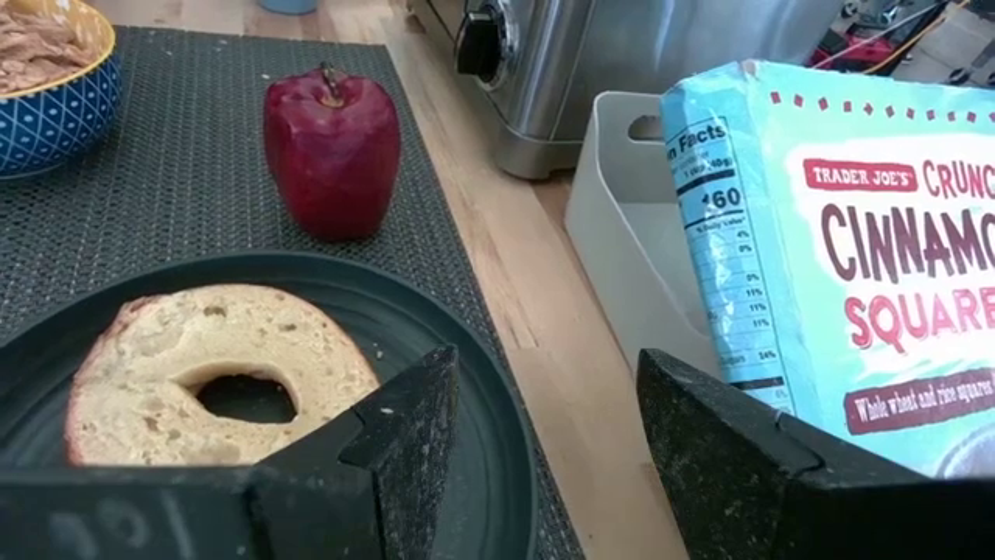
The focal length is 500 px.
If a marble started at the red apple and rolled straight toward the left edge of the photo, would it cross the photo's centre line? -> no
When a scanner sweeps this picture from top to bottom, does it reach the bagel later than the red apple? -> yes
